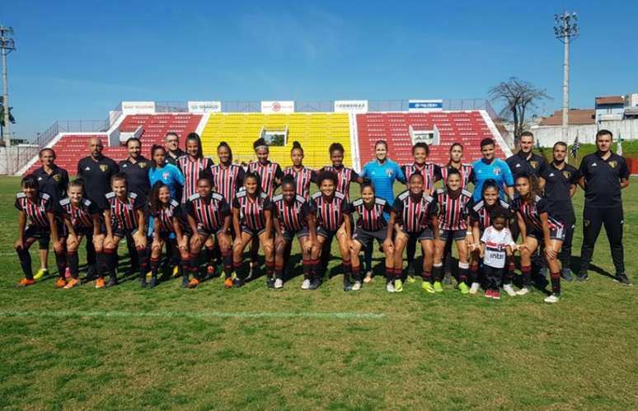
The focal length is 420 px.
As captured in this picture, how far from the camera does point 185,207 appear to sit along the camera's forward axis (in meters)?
5.94

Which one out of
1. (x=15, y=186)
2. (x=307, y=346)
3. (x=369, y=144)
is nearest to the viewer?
(x=307, y=346)

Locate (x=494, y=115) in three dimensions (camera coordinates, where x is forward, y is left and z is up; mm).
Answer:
(38844, -16449, 8398)

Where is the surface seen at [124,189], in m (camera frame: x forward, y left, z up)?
(5.84, 2.73, 0.22)

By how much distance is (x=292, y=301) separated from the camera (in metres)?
5.18

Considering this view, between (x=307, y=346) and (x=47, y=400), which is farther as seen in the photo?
(x=307, y=346)

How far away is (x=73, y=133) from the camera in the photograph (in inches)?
1506

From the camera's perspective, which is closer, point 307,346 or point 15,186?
point 307,346

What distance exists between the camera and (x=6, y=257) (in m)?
7.38

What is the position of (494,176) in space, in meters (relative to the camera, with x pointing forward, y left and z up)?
(6.16, -2.61, 0.43)

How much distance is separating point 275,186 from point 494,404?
4468mm

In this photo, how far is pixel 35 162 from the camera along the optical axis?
116ft

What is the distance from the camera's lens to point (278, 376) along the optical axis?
3348mm

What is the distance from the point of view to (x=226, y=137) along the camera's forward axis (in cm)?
3784

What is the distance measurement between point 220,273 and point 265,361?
3.07m

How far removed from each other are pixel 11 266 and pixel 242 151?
96.0ft

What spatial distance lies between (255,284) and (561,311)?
385 centimetres

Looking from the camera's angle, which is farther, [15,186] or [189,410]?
[15,186]

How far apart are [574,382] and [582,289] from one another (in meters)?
2.76

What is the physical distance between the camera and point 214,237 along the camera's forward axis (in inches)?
255

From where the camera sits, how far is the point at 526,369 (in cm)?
345

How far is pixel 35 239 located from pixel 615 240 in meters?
8.32

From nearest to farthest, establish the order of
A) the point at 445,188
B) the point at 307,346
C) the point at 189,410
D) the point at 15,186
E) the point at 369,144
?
the point at 189,410, the point at 307,346, the point at 445,188, the point at 15,186, the point at 369,144
